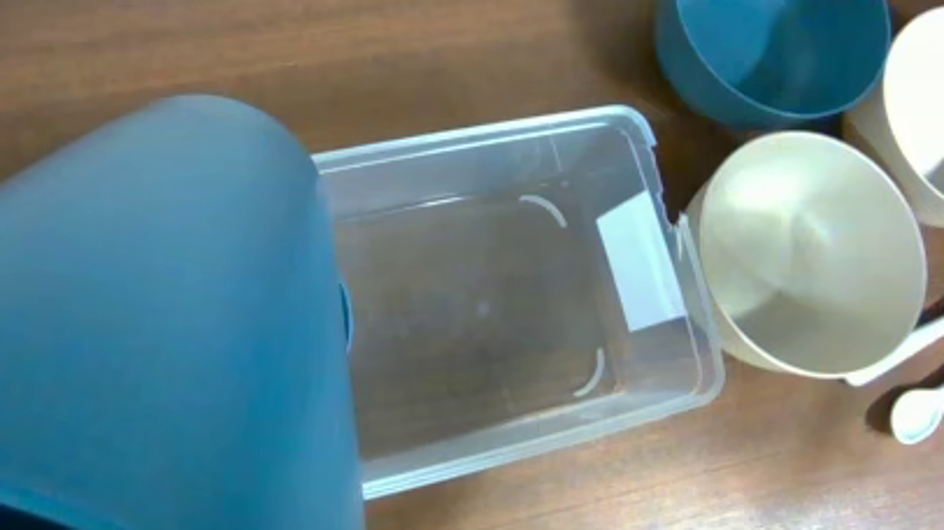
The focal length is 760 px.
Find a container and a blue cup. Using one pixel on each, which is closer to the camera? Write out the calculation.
Container: pixel (535, 345), depth ≈ 52.1 cm
Blue cup: pixel (773, 17), depth ≈ 58.9 cm
Comparison: 52.1 < 58.9
Closer: container
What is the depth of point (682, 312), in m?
0.452
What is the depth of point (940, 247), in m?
0.589
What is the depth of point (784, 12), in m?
0.586
